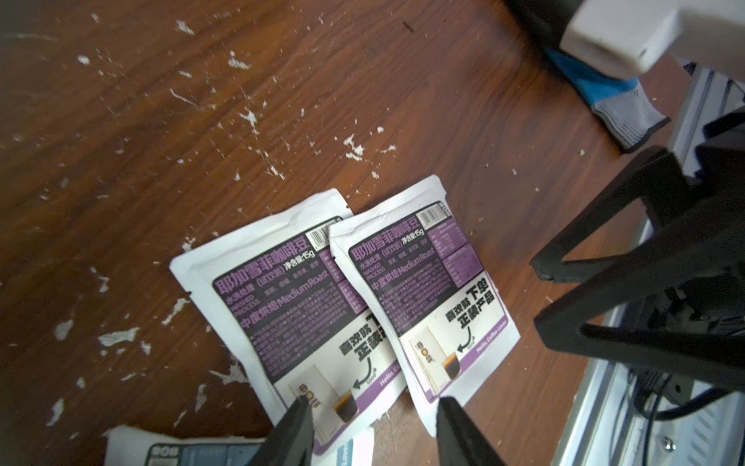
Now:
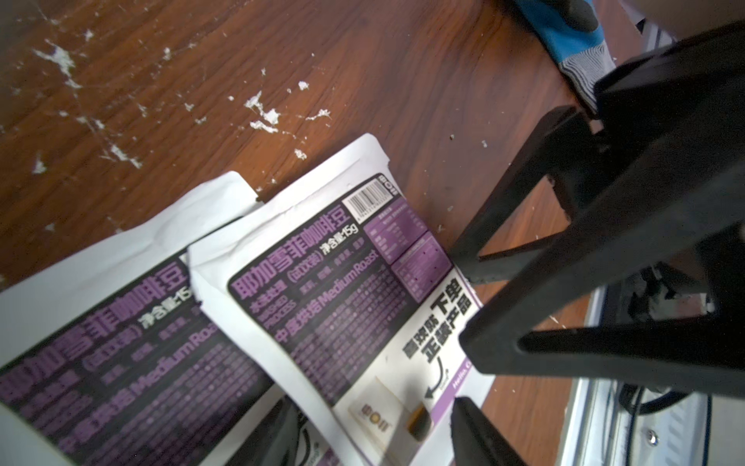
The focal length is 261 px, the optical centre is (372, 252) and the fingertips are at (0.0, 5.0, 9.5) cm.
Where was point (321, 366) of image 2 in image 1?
[396, 310]
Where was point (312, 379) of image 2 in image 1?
[390, 316]
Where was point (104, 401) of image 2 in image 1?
[264, 304]
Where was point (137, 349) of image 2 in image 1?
[281, 280]
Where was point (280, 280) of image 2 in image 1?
[377, 254]
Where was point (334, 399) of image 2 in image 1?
[401, 332]
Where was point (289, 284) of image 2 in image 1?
[382, 257]
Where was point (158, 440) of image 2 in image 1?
[287, 335]
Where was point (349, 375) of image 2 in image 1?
[411, 320]
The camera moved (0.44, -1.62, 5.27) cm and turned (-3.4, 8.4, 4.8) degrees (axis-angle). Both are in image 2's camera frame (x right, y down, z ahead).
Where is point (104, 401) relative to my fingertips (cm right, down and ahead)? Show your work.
In image 1: (264, 304)
Lens distortion: small
With the camera's turn undone = (264, 304) rotated by (3.4, -8.4, -4.8) degrees = (222, 302)
Disparity in x = 222 − 104 = 118 px
Pixels from centre = 222 − 372 = -150 px
Depth = (focal length × move right − pixels from centre × move ahead) ÷ disparity = (261 × 0.44 − (-150) × 5.27) ÷ 118 = (114.84 − (-790.5)) ÷ 118 = 905.34 ÷ 118 = 7.7 cm
Right of the camera ≈ -7.9 cm
Down from the camera ≈ 4.1 cm
Offset = (right, down, depth) − fingertips = (-7.9, 4.1, 7.7) − (0.0, 5.0, 9.5) = (-7.9, -0.9, -1.8) cm
Between the fingers? no
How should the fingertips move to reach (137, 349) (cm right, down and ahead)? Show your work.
In image 1: (281, 280)
Lens distortion: small
With the camera's turn undone = (281, 280) rotated by (3.4, -8.4, -4.8) degrees = (238, 275)
Disparity in x = 238 − 137 = 101 px
Pixels from centre = 238 − 372 = -134 px
Depth = (focal length × move right − pixels from centre × move ahead) ÷ disparity = (261 × 0.44 − (-134) × 5.27) ÷ 101 = (114.84 − (-706.18)) ÷ 101 = 821.02 ÷ 101 = 8.1 cm
Right of the camera ≈ -7.4 cm
Down from the camera ≈ 2.8 cm
Offset = (right, down, depth) − fingertips = (-7.4, 2.8, 8.1) − (0.0, 5.0, 9.5) = (-7.4, -2.2, -1.4) cm
Between the fingers? no
